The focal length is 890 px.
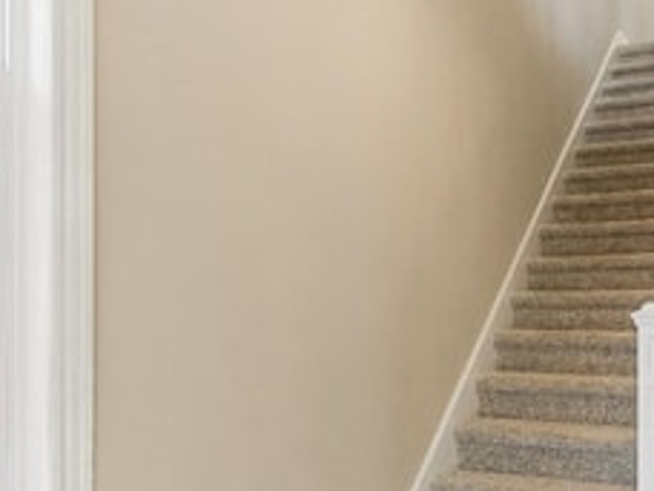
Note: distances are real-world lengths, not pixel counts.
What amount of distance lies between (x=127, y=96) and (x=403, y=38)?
1608 mm

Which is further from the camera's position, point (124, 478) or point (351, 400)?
point (351, 400)

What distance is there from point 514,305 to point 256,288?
7.41 feet

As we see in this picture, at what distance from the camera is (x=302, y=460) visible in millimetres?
2682

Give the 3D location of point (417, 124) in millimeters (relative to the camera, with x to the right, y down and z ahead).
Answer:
(348, -463, 3563)

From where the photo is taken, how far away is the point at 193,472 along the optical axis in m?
2.22

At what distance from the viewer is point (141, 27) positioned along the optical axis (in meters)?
2.16

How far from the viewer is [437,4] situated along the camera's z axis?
3.78 metres

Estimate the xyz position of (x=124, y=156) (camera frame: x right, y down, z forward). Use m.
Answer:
(-0.48, -0.20, 2.08)

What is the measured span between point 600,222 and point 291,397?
2978mm

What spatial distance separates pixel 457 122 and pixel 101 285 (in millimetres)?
2315

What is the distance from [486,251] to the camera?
4.21m

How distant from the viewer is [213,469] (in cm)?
230

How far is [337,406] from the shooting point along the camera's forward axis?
2.89m

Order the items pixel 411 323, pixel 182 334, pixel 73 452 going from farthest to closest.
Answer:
1. pixel 411 323
2. pixel 182 334
3. pixel 73 452

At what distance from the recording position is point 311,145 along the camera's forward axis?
2815 millimetres

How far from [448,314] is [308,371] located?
120 cm

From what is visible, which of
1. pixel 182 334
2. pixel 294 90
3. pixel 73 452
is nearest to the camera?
pixel 73 452

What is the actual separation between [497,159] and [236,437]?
2.46 metres

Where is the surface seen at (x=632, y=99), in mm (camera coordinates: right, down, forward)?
(2022, -952, 6123)

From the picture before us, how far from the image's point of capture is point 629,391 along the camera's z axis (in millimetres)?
3676

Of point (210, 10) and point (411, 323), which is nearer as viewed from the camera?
point (210, 10)

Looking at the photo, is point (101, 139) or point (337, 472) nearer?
point (101, 139)
